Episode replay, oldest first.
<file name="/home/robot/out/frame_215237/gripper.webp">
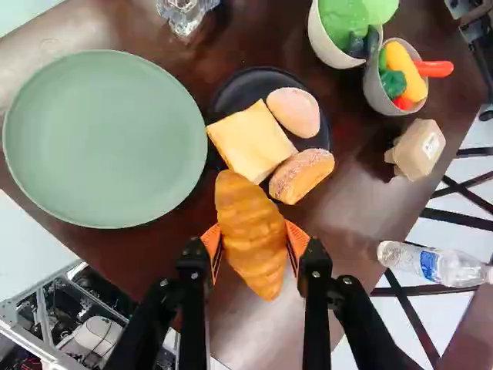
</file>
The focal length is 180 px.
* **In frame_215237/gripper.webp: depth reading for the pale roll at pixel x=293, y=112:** 322mm
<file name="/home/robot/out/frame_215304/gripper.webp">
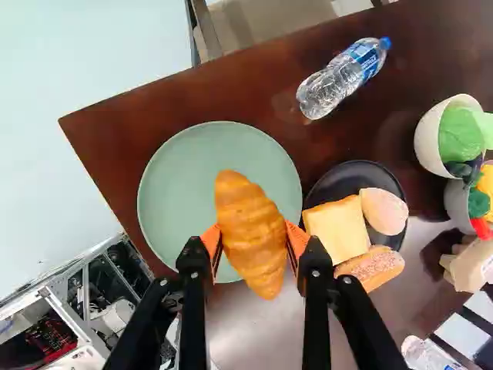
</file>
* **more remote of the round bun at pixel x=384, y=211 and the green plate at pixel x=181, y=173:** the round bun
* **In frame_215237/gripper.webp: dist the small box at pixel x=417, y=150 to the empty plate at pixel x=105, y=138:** 593mm
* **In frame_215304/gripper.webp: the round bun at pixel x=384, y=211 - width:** 92mm
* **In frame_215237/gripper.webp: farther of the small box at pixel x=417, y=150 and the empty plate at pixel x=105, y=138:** the small box
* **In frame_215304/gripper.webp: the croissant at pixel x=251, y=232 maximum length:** 127mm
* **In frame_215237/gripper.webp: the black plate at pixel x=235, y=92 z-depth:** 330mm
